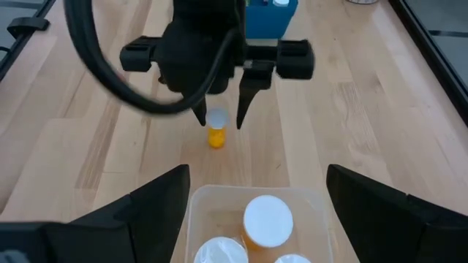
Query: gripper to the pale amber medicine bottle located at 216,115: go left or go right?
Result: Left.
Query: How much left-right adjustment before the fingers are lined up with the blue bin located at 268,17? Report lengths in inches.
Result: Right by 1.8 in.
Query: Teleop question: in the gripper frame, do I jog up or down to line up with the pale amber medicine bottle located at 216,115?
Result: Down.
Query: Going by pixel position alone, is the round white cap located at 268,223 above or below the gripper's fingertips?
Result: Below.
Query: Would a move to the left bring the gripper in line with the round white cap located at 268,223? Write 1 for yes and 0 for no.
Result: 0
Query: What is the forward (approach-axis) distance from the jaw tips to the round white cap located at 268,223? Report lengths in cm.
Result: About 7.0 cm.
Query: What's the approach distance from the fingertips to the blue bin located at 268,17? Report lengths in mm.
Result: About 350 mm.
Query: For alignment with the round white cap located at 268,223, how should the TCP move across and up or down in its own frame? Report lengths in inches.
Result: Right by 0.7 in, down by 3.6 in.
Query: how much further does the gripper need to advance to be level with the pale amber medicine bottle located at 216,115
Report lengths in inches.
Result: About 6.5 in.
